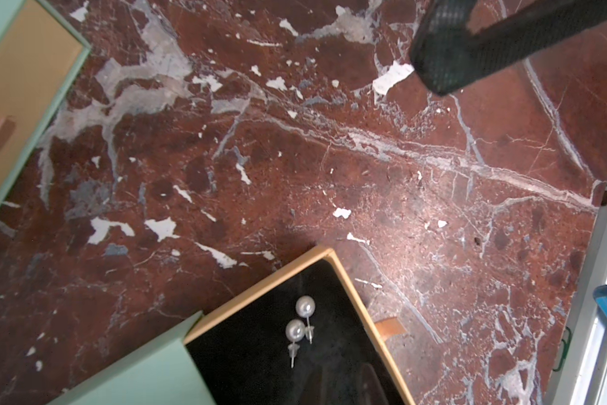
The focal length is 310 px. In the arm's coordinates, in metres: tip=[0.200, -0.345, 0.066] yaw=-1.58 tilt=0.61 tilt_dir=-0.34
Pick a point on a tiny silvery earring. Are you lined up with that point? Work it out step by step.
Tiny silvery earring: at (303, 304)
Going straight down, the gripper lands at: (325, 348)
Offset right in the image ≈ -0.010 m
Offset up in the image ≈ 0.018 m
Image right, in the arm's axes = (cos(yaw), sin(yaw)) = (cos(-1.58), sin(-1.58)) = (-0.009, -1.000)
Image up, in the arm's axes = (-sin(yaw), cos(yaw)) = (1.000, -0.009)
Move = offset right × image right + offset up × image up = -0.010 × (-0.009, -1.000) + 0.018 × (1.000, -0.009) = (0.018, 0.010) m
New position = tip + move = (0.200, -0.345) + (0.018, 0.010) = (0.218, -0.335) m
Distance to move = √(0.018² + 0.010²) = 0.021 m
Lined up (within 0.02 m)? 0.021 ≥ 0.02, so no
